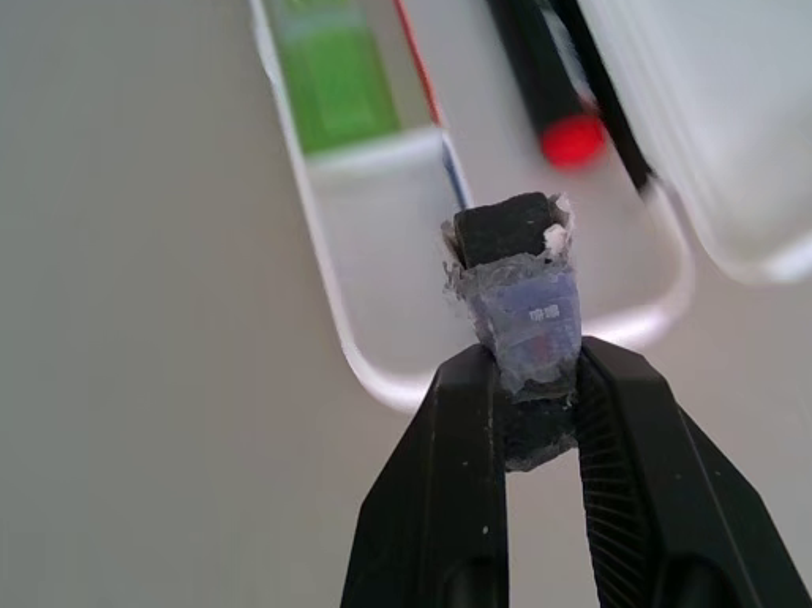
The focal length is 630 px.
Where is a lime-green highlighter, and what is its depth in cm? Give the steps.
Location: (329, 56)
Opposite edges: (277, 41), (363, 19)
Size in the image = sqrt((363 - 277)^2 + (41 - 19)^2) = 89 px
Real size ≈ 2.5 cm
Depth = focal length * real size / size in the image = 630 * 2.5 / 89 = 17.7 cm
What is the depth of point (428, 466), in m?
0.068
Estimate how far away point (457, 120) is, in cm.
18.3
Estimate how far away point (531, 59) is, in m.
0.178
